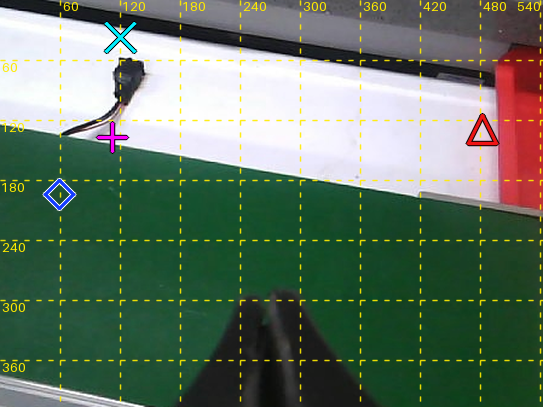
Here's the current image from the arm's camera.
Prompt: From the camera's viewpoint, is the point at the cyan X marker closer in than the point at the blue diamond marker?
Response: Nope

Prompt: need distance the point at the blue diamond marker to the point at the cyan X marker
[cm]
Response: 22.4 cm

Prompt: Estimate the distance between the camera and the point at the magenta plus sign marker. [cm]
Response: 45.8 cm

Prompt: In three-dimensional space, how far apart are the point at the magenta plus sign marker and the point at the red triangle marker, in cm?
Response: 29.2 cm

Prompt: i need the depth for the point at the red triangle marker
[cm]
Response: 48.1 cm

